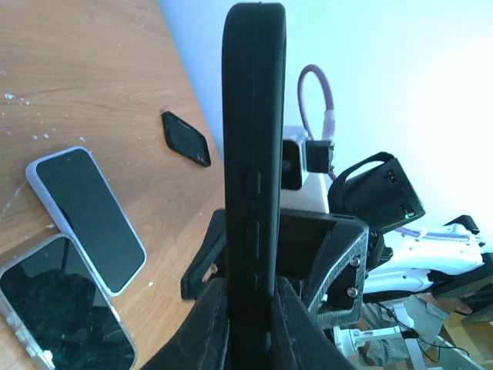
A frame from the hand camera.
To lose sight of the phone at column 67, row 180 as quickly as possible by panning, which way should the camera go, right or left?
right

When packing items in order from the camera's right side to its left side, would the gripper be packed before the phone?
yes

